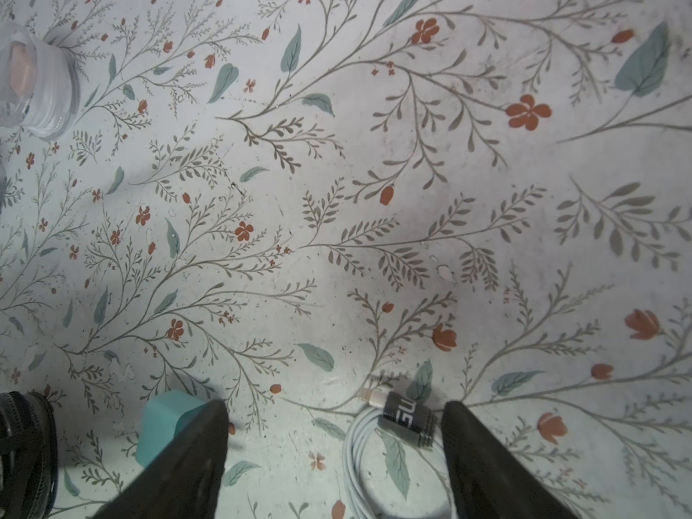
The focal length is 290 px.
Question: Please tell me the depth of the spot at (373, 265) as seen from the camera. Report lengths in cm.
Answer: The estimated depth of the spot at (373, 265) from the camera is 17 centimeters.

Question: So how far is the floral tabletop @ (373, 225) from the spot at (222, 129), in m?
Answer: The 3D distance between the floral tabletop @ (373, 225) and the spot at (222, 129) comes to 0.14 meters.

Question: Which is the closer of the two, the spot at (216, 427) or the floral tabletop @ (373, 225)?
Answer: Between the spot at (216, 427) and the floral tabletop @ (373, 225), the one that comes first in depth is the spot at (216, 427).

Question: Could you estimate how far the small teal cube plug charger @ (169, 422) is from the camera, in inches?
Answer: Looking through the camera, the small teal cube plug charger @ (169, 422) is about 7 inches away.

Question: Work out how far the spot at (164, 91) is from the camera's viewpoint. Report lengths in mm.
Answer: In camera coordinates, the spot at (164, 91) has a depth of 244 millimeters.

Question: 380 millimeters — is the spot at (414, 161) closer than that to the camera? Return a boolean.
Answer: true

